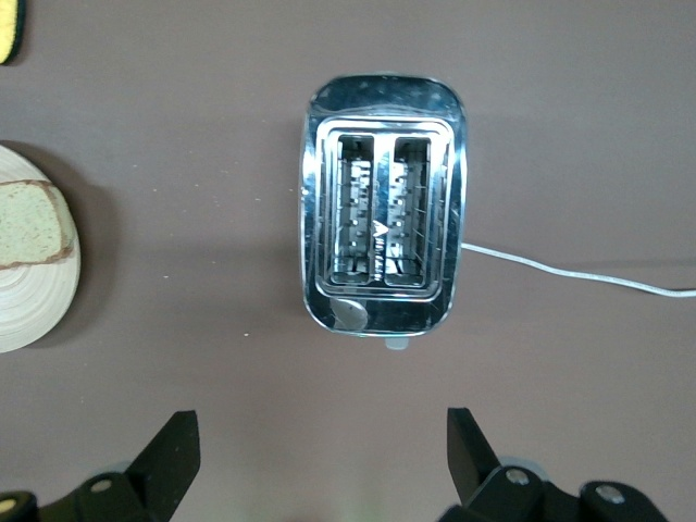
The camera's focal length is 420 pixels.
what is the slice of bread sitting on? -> the bread is on a round, pale plate at the left edge.
The toaster at 381,223 left of the gripper? Answer in JSON. -> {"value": false}
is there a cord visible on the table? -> yes, a white cord runs off toward the right side.
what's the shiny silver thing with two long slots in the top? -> it's a toaster.
